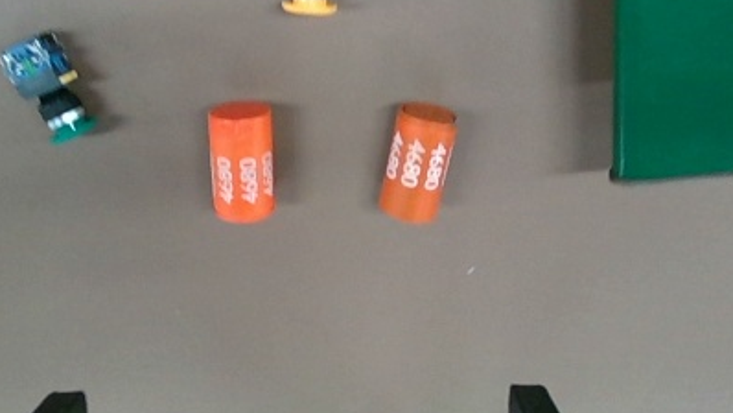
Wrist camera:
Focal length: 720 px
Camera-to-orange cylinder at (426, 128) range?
About 49.8 centimetres from the camera.

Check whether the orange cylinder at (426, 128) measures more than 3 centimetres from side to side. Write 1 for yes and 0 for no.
1

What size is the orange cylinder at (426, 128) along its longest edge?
Best guess, 8.6 centimetres.

